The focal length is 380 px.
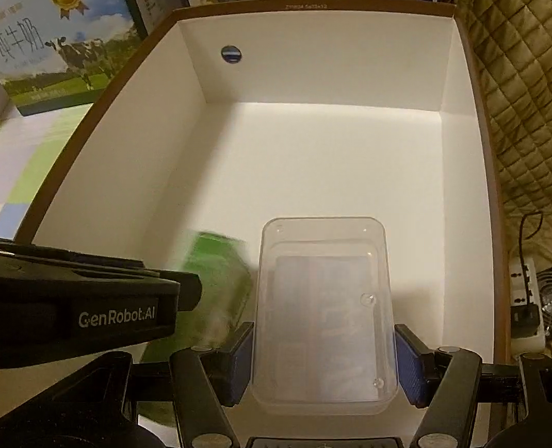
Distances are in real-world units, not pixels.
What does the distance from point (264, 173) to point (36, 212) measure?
189mm

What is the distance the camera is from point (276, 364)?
128 mm

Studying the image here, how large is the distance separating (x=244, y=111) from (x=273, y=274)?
268 millimetres

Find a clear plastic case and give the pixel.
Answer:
[325,311]

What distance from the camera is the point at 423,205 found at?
0.283 m

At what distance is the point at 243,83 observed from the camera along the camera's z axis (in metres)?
0.363

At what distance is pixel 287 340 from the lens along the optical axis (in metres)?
0.133

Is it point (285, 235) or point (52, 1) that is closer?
point (285, 235)

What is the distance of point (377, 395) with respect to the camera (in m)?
0.118

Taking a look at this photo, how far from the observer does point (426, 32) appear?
0.267 m

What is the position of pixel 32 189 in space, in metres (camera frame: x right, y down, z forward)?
(-0.290, -0.043, 0.392)

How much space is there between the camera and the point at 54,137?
1.440ft

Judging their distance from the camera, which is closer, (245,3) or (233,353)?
(233,353)

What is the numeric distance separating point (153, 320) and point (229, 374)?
0.101 feet

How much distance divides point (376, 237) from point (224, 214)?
18.4cm

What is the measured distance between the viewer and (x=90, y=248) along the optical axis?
0.814 feet

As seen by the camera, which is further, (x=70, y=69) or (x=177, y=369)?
(x=70, y=69)

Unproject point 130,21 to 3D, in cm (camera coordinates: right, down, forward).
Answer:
(-15.9, -21.4, 35.1)
